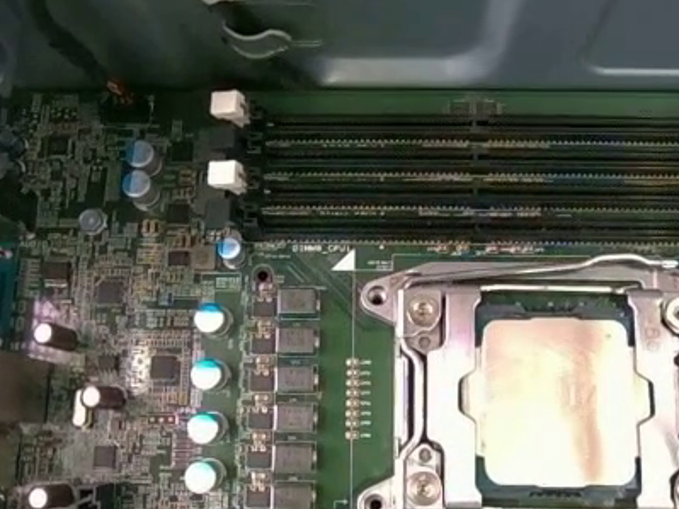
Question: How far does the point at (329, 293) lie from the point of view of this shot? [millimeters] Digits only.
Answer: 188

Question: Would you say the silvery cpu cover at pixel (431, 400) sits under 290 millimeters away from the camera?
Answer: yep

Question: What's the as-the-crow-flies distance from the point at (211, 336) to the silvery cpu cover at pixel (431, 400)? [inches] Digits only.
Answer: 2.4

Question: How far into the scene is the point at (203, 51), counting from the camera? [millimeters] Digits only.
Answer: 190

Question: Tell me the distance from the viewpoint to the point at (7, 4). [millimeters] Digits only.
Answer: 163

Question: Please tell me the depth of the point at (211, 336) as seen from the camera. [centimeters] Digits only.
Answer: 18.3

